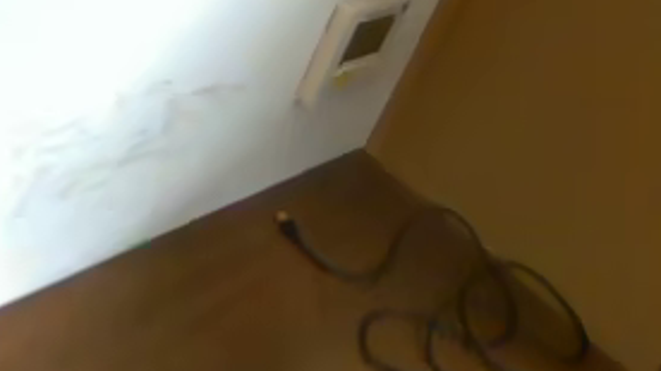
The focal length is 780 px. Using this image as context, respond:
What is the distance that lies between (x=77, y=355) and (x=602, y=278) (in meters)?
0.625

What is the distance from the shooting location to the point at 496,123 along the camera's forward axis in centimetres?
98.3

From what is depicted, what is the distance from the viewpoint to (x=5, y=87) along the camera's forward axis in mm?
516

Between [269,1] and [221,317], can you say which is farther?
[221,317]

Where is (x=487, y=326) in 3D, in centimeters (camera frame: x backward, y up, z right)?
(-91.5, -16.8, 18.6)

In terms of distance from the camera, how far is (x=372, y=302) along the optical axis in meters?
0.867

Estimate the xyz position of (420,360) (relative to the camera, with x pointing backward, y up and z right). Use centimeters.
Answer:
(-82.9, -18.9, 9.7)

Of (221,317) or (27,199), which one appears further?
(221,317)

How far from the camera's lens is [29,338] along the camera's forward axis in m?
0.664

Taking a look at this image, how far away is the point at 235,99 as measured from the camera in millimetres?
752

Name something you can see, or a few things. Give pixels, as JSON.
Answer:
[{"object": "cables", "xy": [475, 353]}]

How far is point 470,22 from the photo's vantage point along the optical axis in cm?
96.8

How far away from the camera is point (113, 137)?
64.5 centimetres

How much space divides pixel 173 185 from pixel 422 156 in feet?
1.344

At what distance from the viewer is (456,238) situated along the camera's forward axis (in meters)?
1.029

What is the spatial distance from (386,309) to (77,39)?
0.471m

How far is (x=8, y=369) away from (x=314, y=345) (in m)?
0.291

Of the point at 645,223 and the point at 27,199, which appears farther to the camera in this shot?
the point at 645,223
